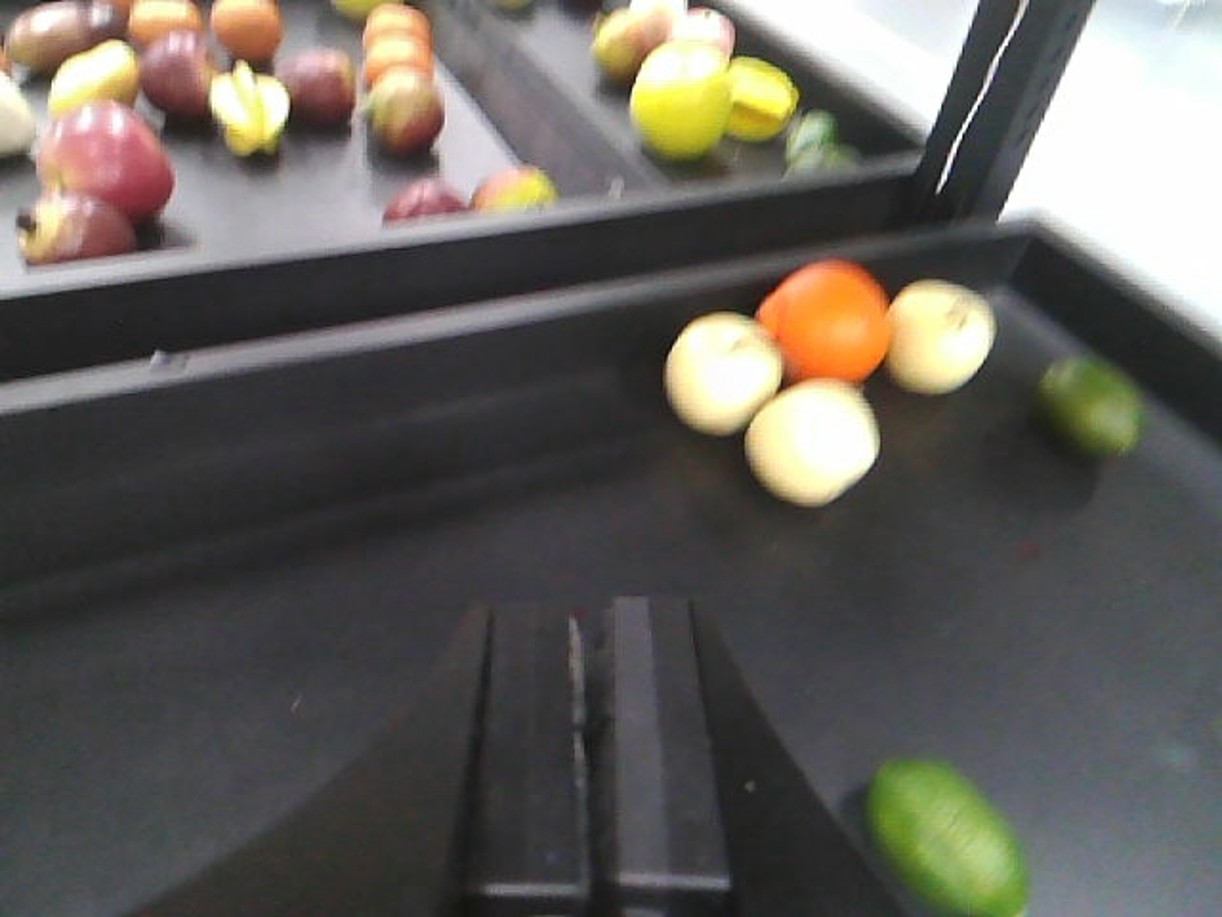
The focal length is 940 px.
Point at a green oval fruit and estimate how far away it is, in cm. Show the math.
Position in the image: (951, 849)
Endpoints: (904, 884), (990, 805)
Apparent size = sqrt((990 - 904)**2 + (884 - 805)**2) = 117 px
True size ~ 5.5 cm
Depth = focal length * true size / apparent size = 940 * 5.5 / 117 = 44.2 cm
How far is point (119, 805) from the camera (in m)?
0.454
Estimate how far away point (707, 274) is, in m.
0.736
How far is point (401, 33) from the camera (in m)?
1.027
